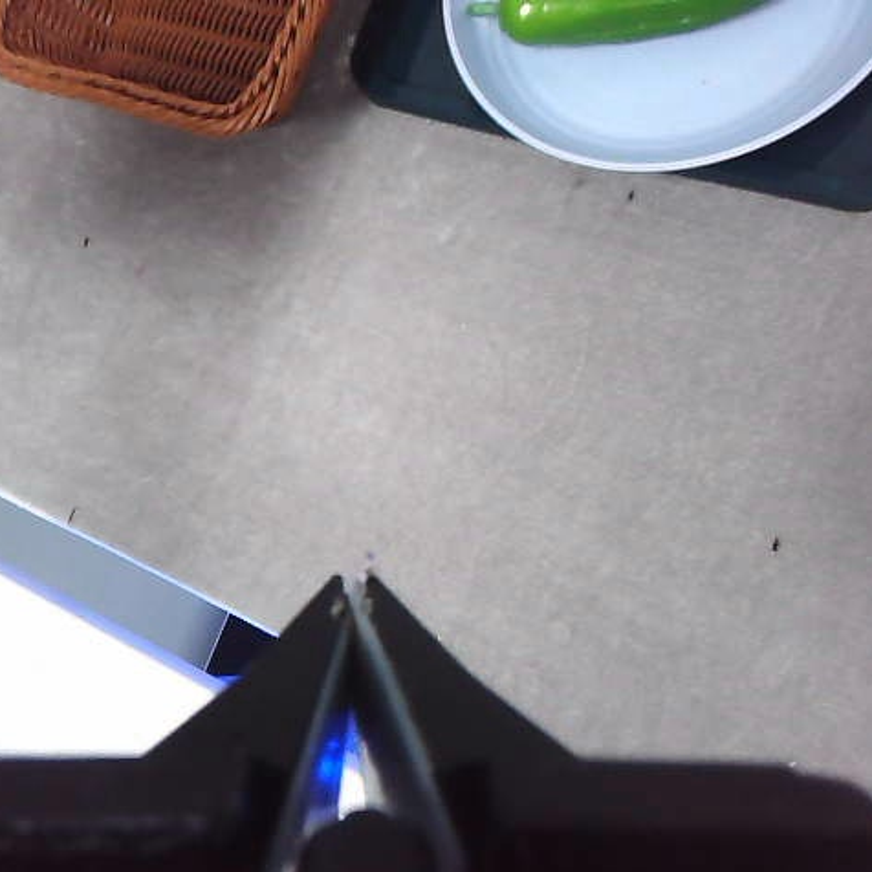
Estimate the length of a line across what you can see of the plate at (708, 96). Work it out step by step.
True span ≈ 15.7 cm
Opposite edges: (466, 86), (856, 86)
Span in pixels = 856 − 466 = 390 px
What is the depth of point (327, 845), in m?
0.069
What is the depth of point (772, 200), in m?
0.358
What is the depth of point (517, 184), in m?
0.399
